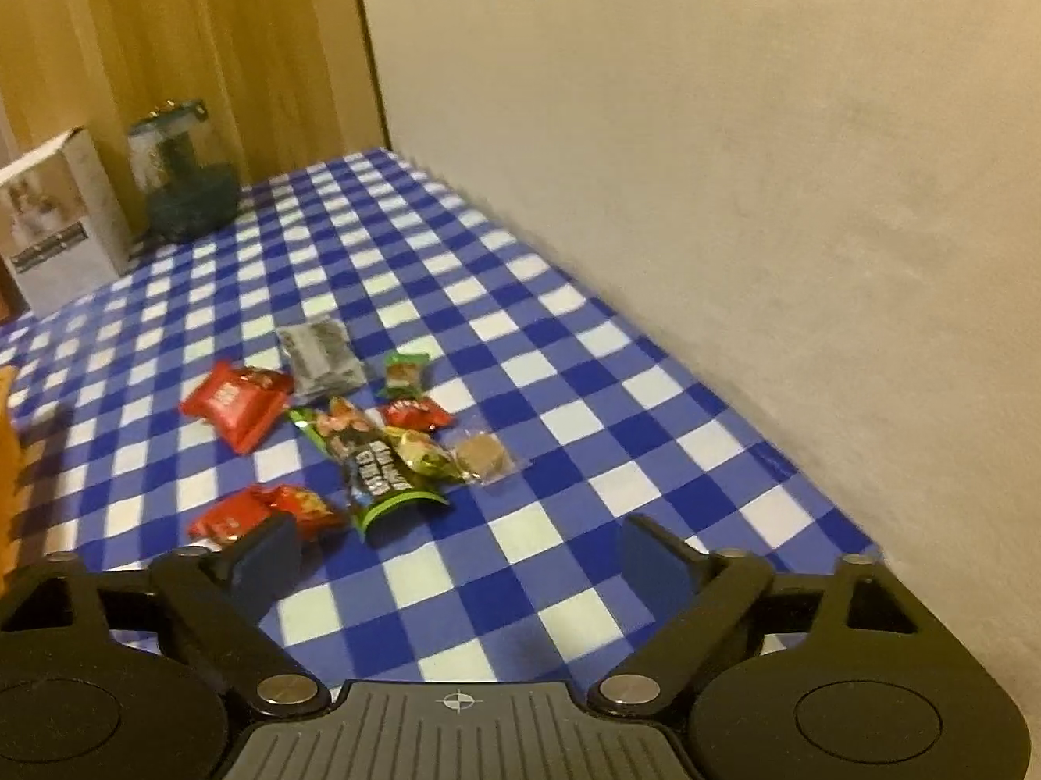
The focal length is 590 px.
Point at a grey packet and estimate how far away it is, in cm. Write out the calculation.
Position in the image: (321, 357)
Edges: (290, 368), (352, 350)
Apparent span = √((352 − 290)² + (368 − 350)²) = 65 px
True span ≈ 4.3 cm
Distance = focal length × true span ÷ apparent span = 590 × 4.3 ÷ 65 = 39.0 cm
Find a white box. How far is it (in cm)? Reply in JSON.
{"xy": [58, 216], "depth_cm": 53.9}
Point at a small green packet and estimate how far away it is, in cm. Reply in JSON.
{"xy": [407, 374], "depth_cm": 36.2}
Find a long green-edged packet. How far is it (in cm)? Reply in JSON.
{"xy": [378, 466], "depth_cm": 29.8}
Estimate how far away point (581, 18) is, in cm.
29.6
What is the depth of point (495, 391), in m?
0.354
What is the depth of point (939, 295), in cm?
15.9
